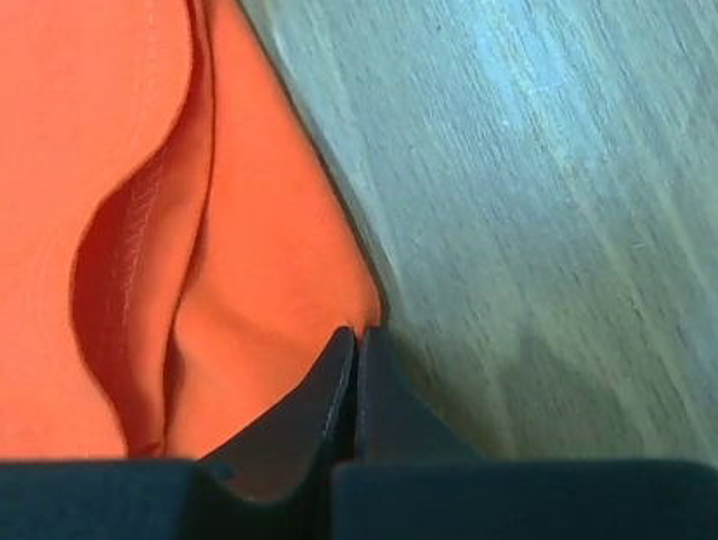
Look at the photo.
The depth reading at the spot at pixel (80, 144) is 6.7 inches.
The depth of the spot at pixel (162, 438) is 6.5 inches.
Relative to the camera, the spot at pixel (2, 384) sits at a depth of 6.8 inches.
